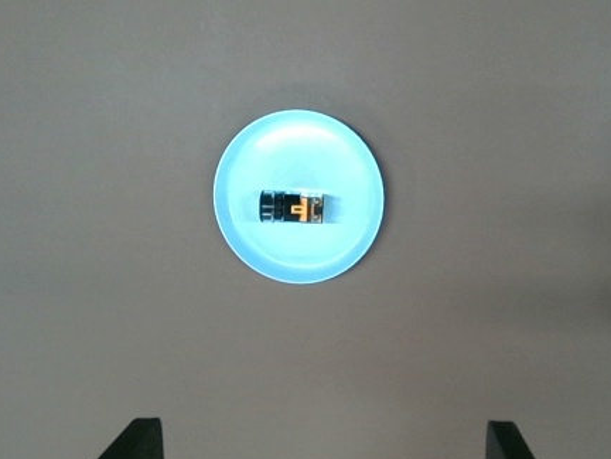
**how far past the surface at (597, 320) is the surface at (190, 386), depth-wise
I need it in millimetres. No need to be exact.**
112 mm

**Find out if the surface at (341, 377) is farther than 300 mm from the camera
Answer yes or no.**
Yes

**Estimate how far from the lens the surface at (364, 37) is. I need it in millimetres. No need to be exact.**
565 mm

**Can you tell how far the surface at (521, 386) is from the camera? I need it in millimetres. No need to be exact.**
587 mm

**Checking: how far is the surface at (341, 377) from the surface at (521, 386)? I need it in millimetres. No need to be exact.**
203 mm

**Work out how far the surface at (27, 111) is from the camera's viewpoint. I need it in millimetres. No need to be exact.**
655 mm

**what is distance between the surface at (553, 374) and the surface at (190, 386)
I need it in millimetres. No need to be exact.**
423 mm

